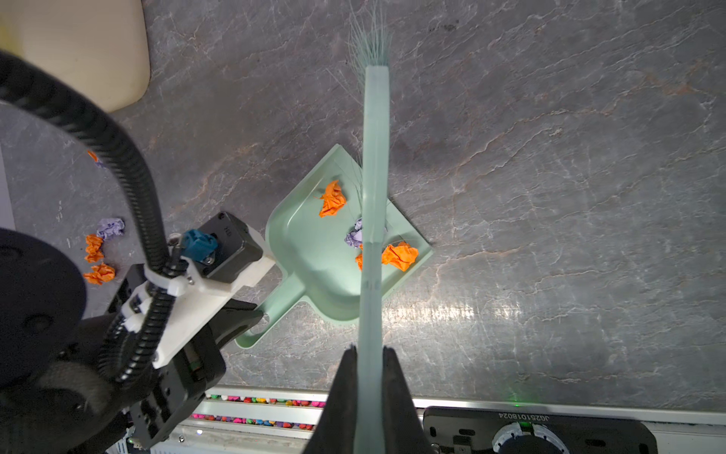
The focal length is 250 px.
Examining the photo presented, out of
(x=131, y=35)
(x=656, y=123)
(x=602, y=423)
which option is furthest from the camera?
(x=131, y=35)

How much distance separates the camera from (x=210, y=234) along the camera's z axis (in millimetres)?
158

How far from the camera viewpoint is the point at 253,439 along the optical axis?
0.356m

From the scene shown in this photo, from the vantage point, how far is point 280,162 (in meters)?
0.314

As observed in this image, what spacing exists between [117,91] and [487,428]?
587mm

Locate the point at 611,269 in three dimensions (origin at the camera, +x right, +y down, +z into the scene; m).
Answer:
(0.215, 0.042, 0.224)

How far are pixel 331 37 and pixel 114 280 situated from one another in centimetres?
49.5

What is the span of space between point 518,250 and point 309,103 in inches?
10.57

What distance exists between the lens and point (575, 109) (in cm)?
22.4

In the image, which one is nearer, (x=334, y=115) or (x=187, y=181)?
(x=334, y=115)

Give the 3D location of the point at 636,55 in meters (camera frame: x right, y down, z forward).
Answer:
(0.223, -0.126, 0.210)

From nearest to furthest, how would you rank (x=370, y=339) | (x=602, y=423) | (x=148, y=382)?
(x=370, y=339) < (x=148, y=382) < (x=602, y=423)

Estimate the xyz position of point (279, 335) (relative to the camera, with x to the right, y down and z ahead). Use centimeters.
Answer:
(-11.4, 14.2, 33.2)

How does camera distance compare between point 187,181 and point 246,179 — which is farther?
point 187,181

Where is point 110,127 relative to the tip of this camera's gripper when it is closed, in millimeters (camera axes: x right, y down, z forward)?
(-77, -76, -18)

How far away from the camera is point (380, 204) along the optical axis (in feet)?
0.314

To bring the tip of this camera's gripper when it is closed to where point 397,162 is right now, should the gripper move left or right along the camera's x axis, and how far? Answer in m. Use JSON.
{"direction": "right", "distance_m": 0.034}

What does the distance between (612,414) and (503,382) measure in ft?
0.298

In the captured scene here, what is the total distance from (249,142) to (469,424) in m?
0.392

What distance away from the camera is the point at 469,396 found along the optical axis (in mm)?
266

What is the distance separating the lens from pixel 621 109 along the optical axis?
0.215 meters

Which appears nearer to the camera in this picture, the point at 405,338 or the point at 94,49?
the point at 405,338

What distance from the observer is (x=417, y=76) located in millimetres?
261

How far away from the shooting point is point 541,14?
227 mm

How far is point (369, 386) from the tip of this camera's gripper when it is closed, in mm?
22

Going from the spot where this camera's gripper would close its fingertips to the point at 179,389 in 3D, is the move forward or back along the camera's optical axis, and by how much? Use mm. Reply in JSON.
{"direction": "forward", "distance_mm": 63}

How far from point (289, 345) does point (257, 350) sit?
0.052 metres
